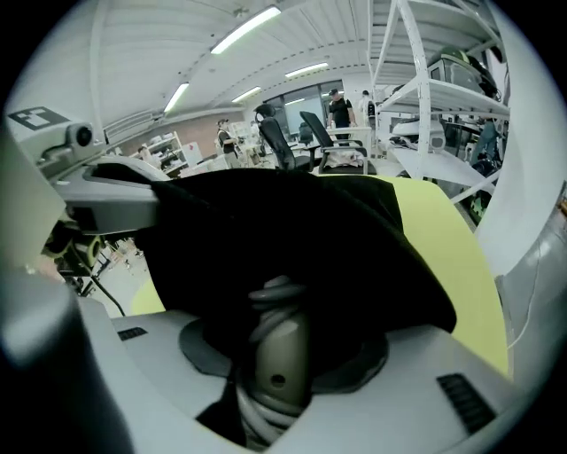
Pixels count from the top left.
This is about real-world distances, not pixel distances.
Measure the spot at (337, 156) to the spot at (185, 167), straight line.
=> 4.5 m
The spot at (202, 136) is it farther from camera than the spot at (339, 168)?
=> yep
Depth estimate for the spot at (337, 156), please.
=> 1.1 m
